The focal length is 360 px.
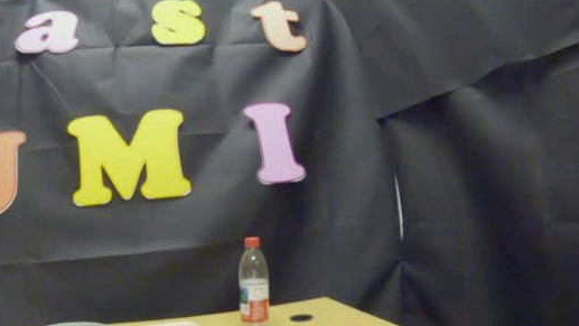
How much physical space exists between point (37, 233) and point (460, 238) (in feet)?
4.207

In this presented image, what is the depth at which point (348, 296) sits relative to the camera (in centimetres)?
116.4

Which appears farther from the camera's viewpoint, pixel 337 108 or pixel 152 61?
pixel 337 108

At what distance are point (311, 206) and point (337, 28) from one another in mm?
866

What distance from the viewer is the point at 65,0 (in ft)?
3.456

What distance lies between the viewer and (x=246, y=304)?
0.679 metres

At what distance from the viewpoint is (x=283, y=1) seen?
139.2 centimetres

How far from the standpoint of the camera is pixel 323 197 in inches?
47.97

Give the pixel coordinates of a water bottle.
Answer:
[253, 287]

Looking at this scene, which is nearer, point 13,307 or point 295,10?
point 13,307

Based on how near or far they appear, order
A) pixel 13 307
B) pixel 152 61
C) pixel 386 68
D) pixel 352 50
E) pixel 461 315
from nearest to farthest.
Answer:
pixel 13 307 < pixel 461 315 < pixel 152 61 < pixel 386 68 < pixel 352 50

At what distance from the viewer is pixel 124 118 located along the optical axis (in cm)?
103.7

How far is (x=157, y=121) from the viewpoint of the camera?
107.8 centimetres

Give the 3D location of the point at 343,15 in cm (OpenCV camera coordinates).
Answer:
(28.5, -74.5, 144.9)

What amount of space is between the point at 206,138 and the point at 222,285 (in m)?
0.528

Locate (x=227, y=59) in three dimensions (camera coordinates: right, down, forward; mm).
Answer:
(-192, -425, 1231)

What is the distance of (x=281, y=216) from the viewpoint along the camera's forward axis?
1.154 meters

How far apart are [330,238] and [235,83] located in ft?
2.214
